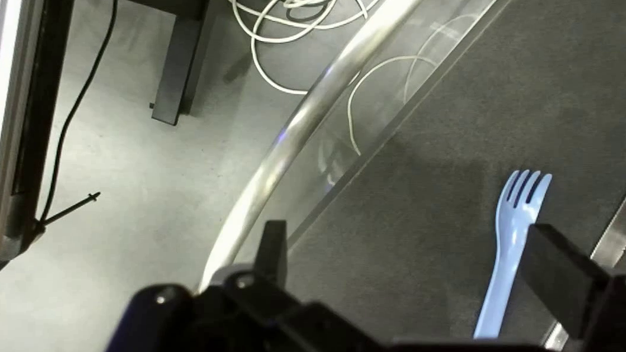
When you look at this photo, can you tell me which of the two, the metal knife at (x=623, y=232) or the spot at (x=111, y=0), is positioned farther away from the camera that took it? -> the spot at (x=111, y=0)
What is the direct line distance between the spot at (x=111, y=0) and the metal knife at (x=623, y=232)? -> 124.9 cm
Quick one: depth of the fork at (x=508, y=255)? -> 28.6 cm
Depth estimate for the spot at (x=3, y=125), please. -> 38.7 cm
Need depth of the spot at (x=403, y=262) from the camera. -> 29.9 cm
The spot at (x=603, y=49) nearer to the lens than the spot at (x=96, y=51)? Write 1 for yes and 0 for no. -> 1
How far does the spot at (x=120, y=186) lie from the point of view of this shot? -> 134.2 cm
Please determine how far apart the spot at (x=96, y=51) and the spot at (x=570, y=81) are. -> 122.0 cm
